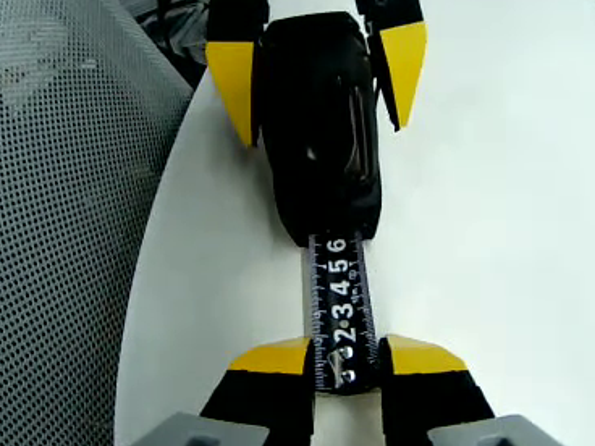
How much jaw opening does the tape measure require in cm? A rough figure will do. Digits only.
2

